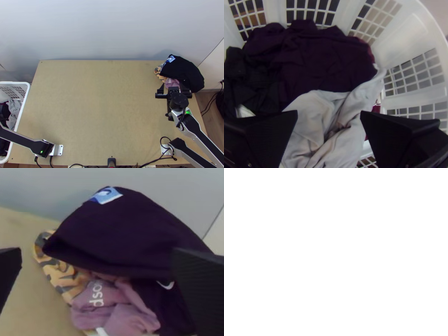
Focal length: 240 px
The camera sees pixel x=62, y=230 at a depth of 0.287 metres.
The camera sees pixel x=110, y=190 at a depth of 0.377 metres.
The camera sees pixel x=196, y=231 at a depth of 0.768 metres.
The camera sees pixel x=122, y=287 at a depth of 0.324 metres.
